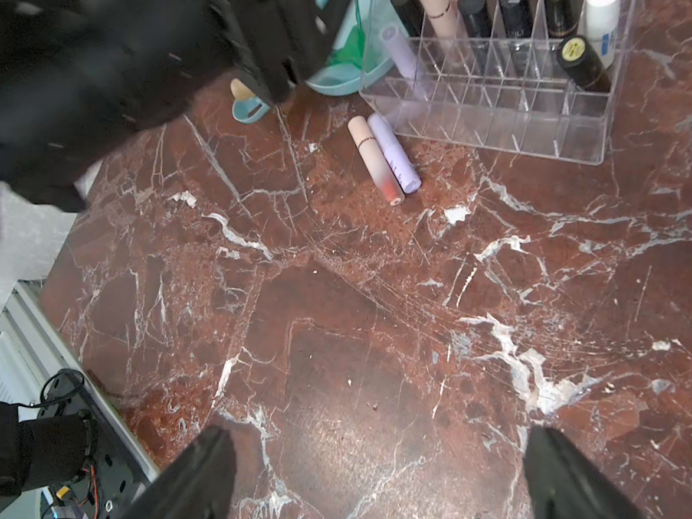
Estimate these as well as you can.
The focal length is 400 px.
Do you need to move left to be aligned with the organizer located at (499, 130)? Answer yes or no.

no

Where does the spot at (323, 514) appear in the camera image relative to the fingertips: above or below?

below

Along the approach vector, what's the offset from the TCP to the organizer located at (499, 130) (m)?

approximately 0.26 m

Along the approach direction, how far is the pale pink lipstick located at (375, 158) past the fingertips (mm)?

approximately 280 mm

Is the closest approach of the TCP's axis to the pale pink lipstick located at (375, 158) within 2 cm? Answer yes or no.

no

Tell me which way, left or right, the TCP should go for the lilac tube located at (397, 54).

right

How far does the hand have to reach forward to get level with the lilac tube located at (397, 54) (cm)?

approximately 27 cm

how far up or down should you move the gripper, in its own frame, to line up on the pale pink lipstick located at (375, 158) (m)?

0.03 m down

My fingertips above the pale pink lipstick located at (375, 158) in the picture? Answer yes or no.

no

